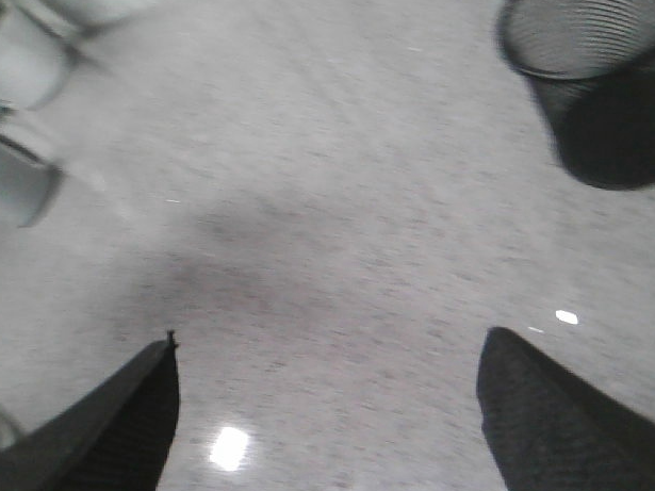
(1) Which is closer: the surface at (374, 196), the surface at (185, 58)?
Solution: the surface at (374, 196)
(2) Out of the surface at (209, 284) and the surface at (330, 390), which one is the farther away?
Solution: the surface at (209, 284)
(3) which one is more distant the surface at (638, 95) or the surface at (370, 336)
Solution: the surface at (370, 336)
(4) Looking at this photo, what's the depth of the surface at (250, 392)?
Solution: 37.5 centimeters
(5) How long would a straight line from the surface at (185, 58) to the surface at (638, 95) be?
Solution: 63.0 centimeters
(6) How long would a straight line from the surface at (374, 196) to the surface at (250, 392) be?
Solution: 17.0 centimeters
(7) Give an estimate of the distance between the surface at (370, 336) and the surface at (330, 390).
Solution: 4.3 centimeters
